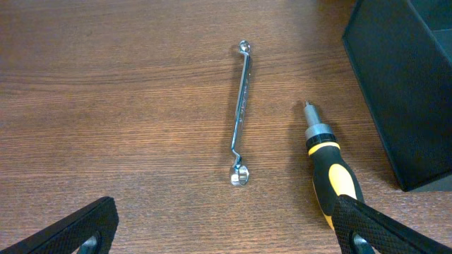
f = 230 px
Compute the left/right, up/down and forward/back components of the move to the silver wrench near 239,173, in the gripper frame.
Using the gripper's own axes, the move from the fingertips to the silver wrench near 239,173 is 1.1 cm right, 4.8 cm down and 8.6 cm forward.
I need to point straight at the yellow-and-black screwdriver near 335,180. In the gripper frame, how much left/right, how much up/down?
To line the gripper up with the yellow-and-black screwdriver near 335,180 in its own frame, it should move 7.6 cm right and 3.1 cm down.
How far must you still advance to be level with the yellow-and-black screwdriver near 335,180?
Moving straight along its axis, the tool tip reaches the level of the yellow-and-black screwdriver near 335,180 after 5.6 cm.
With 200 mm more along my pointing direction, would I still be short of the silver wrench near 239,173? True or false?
False.
